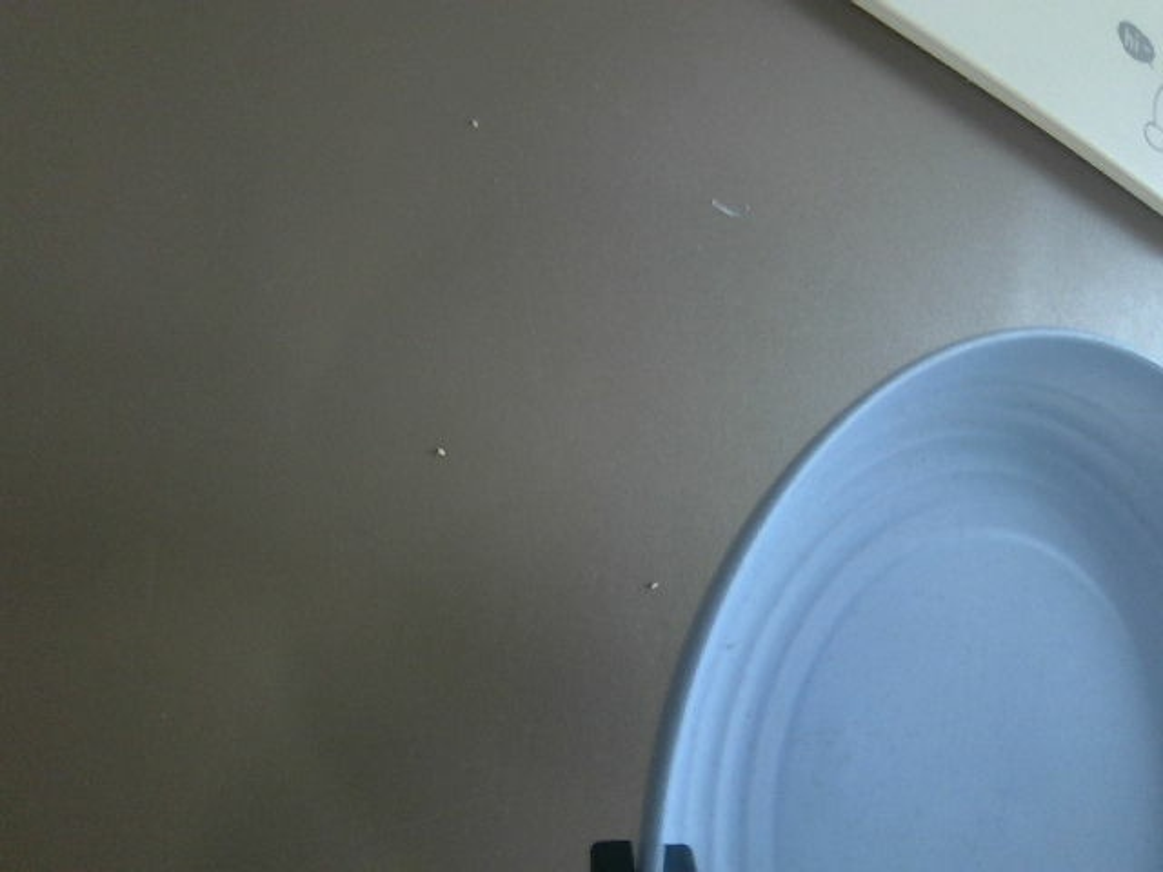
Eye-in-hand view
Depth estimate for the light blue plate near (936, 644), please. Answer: ~19.8 centimetres
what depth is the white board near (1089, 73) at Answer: ~36.6 centimetres
